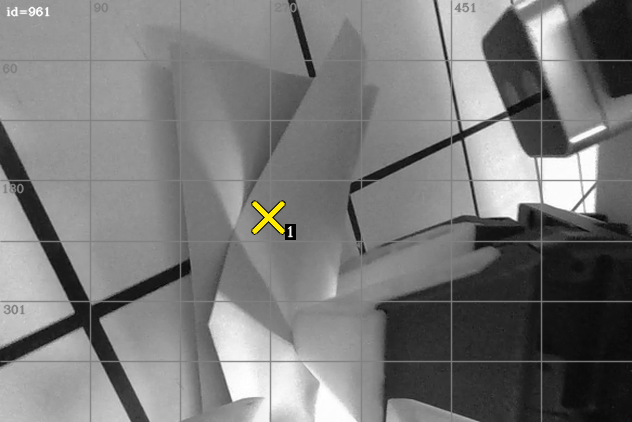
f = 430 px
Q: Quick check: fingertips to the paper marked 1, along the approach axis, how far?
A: about 0.060 m
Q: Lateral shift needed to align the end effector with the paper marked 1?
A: left by 0.018 m
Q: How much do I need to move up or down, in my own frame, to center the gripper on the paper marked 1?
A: up by 0.025 m
